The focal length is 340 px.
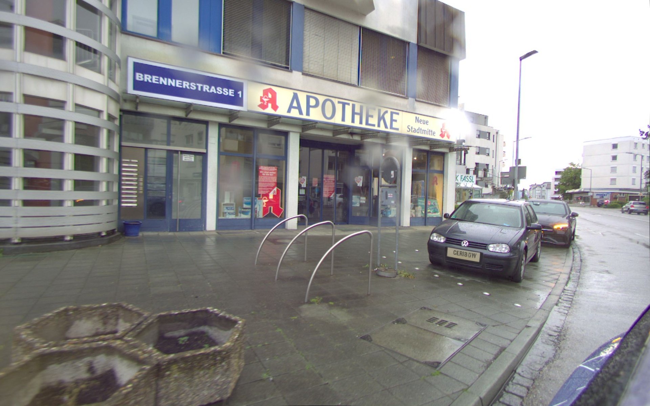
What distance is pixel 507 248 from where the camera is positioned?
590 cm

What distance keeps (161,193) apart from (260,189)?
2755 millimetres

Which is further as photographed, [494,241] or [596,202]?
[596,202]

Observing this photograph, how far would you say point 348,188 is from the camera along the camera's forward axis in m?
13.4

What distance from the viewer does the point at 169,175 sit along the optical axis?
10.6 meters

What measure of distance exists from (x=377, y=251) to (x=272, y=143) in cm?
754

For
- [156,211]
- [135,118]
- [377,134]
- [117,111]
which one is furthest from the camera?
[377,134]

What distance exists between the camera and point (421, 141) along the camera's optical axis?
13.2m

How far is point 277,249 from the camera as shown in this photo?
24.2 ft

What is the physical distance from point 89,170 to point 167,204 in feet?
8.55

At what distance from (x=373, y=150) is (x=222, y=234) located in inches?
268

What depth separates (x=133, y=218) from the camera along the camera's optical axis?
871 centimetres

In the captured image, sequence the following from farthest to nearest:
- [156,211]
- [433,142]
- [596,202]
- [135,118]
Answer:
[596,202], [433,142], [135,118], [156,211]

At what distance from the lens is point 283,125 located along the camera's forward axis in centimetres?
1050

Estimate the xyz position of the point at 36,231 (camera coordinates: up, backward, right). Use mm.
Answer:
(-561, -5984, -5057)

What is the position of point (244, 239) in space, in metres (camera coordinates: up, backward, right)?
(-0.97, -8.42, -1.89)

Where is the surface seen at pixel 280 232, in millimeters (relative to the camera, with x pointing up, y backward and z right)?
(-939, -9683, -1160)

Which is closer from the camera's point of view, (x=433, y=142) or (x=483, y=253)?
(x=483, y=253)

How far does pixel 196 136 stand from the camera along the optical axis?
427 inches

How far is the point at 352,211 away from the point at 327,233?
3585mm

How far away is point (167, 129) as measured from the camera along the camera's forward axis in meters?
10.4

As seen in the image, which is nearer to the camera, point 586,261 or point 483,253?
point 483,253

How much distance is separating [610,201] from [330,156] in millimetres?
72334
